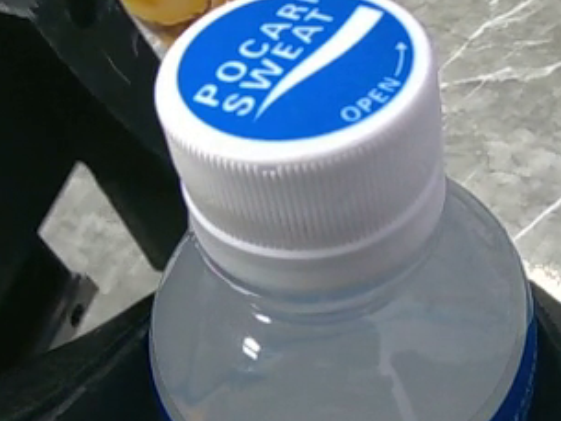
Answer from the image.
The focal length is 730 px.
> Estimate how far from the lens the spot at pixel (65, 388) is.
9.2cm
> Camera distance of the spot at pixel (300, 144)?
6.8cm
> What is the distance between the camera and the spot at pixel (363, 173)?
7.0cm
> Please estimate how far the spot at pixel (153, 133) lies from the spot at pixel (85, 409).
7.6cm
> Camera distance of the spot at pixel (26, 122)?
15.3cm
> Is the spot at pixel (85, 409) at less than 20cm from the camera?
Yep
